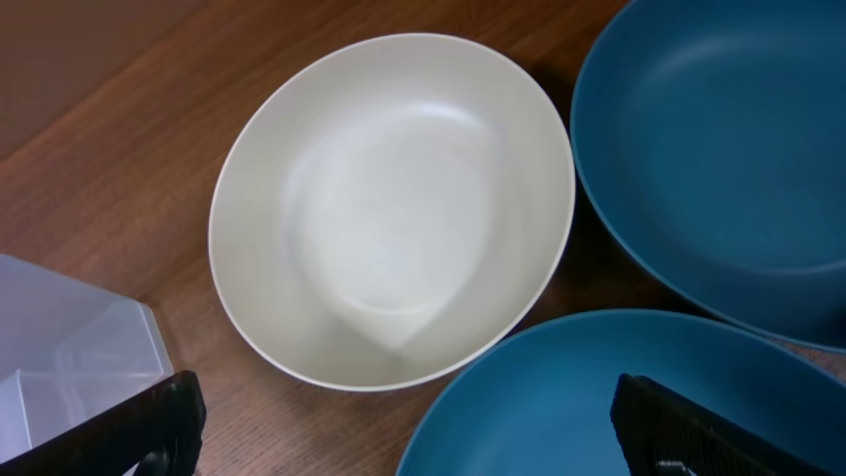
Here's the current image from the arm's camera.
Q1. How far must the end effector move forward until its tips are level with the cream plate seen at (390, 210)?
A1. roughly 18.4 cm

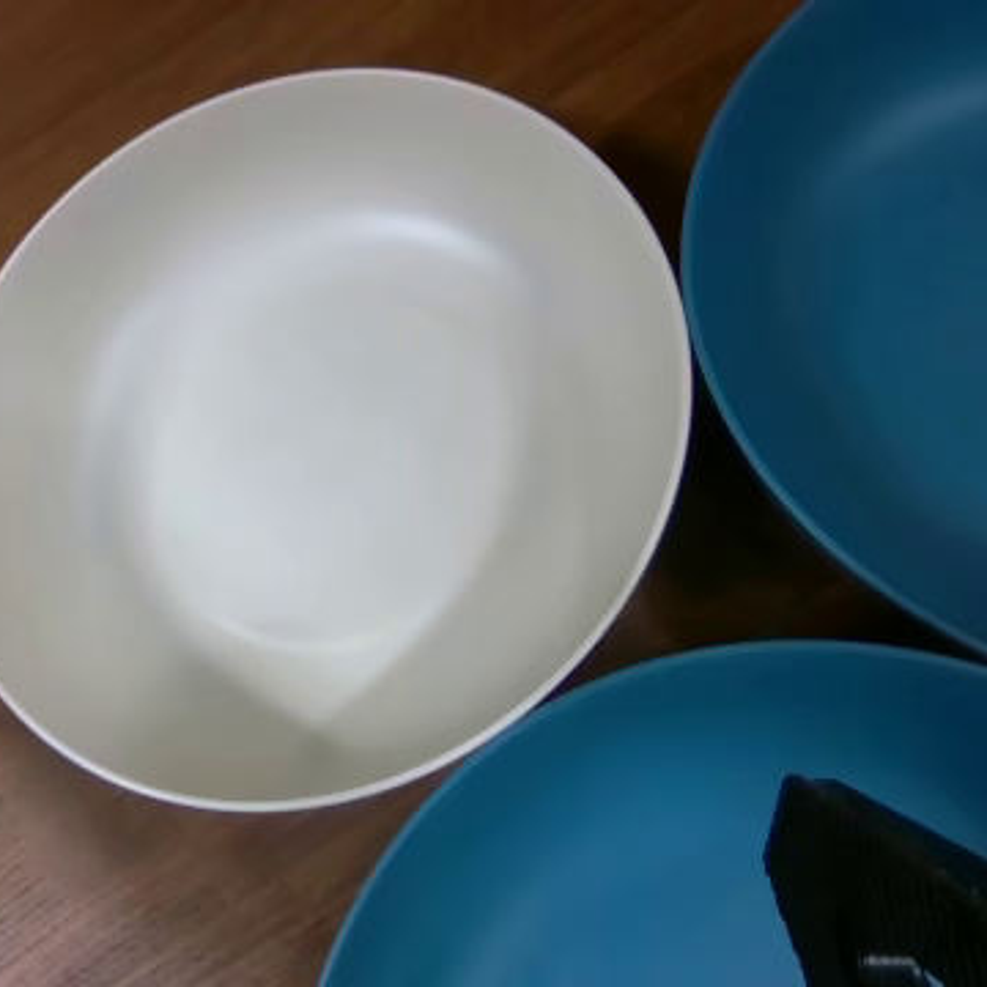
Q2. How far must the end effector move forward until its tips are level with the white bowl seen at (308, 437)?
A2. roughly 18.4 cm

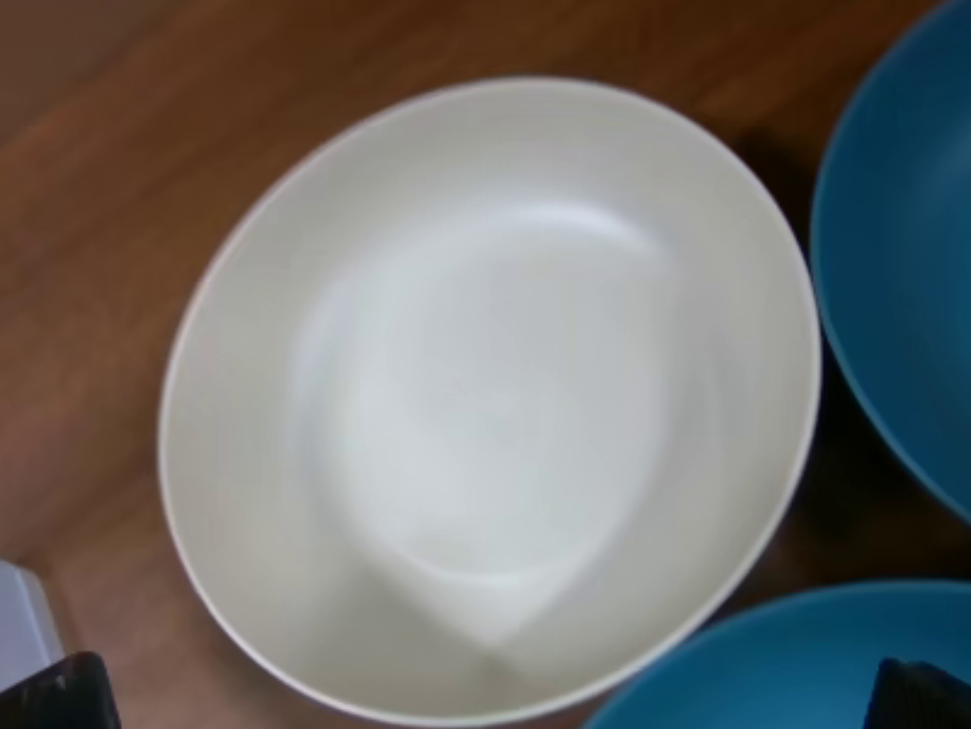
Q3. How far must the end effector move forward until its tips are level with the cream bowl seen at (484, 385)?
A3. roughly 18.6 cm

